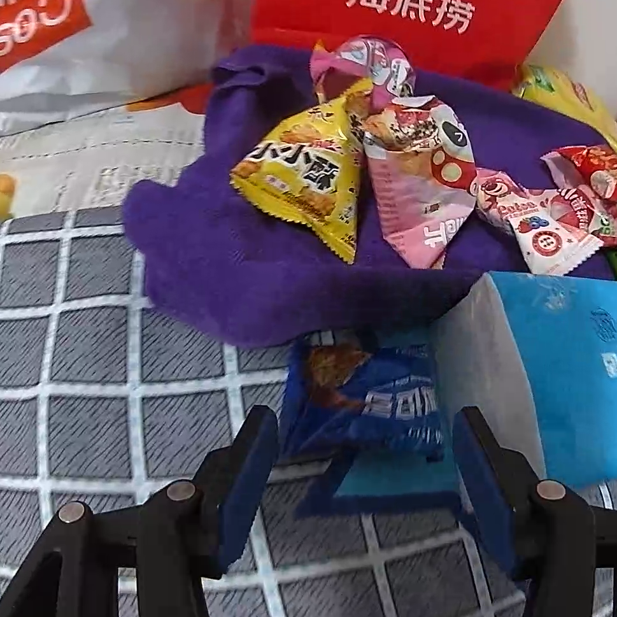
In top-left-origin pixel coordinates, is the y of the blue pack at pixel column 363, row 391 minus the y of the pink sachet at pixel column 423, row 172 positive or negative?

Positive.

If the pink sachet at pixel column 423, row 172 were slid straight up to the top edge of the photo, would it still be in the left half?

No.

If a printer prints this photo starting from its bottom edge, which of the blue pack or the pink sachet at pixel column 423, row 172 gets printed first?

The blue pack.

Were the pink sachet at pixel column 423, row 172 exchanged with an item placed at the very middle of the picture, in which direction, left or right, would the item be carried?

Right.

